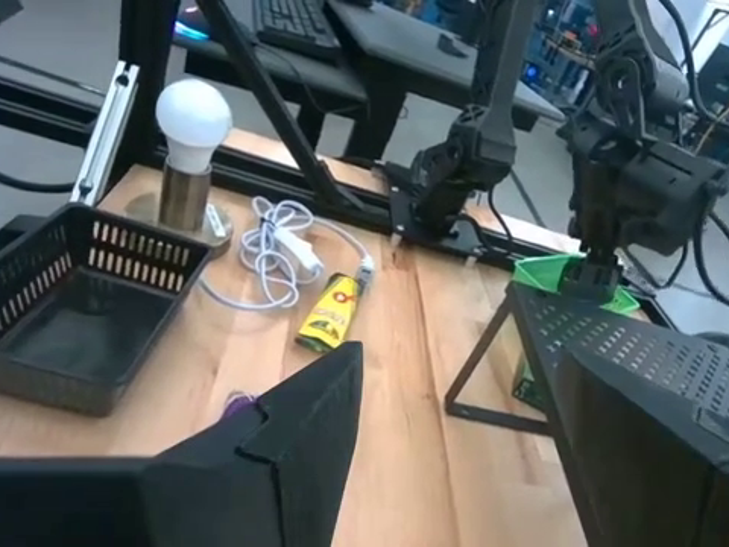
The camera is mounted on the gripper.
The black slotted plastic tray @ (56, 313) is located 0.376 m from the end effector's fingertips.
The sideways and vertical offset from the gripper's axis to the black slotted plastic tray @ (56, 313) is 0.281 m left and 0.096 m down.
